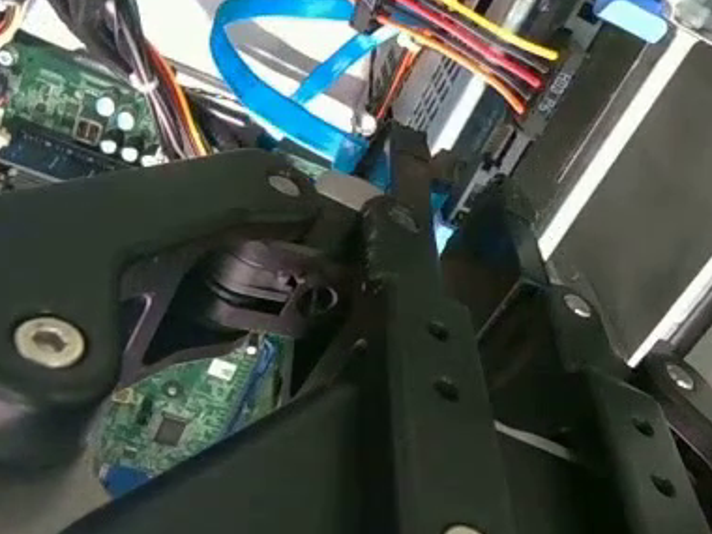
Question: Quick one: pixel x=59, y=250 or pixel x=583, y=154, which is farther out from the camera?
Answer: pixel x=583, y=154

Question: Please report the distance between the lens and pixel x=454, y=118.
Answer: 19.4 cm

Question: For pixel x=503, y=124 and pixel x=570, y=310, whose distance to the camera is larger?
Answer: pixel x=503, y=124

Question: Tell me the distance between pixel x=662, y=51 and pixel x=583, y=154.
Answer: 3.2 cm

Question: How far is pixel x=503, y=124 away from pixel x=570, y=310?
Answer: 8.4 cm

Question: Is it more than 30 cm from the camera to pixel x=662, y=51? True or false?
Answer: false

Question: Pixel x=437, y=452 is less than 15 cm from camera, true? True or false?
Answer: true

Question: Measure how far pixel x=454, y=118 and pixel x=437, y=452 are from each other.
Answer: 13.6 cm

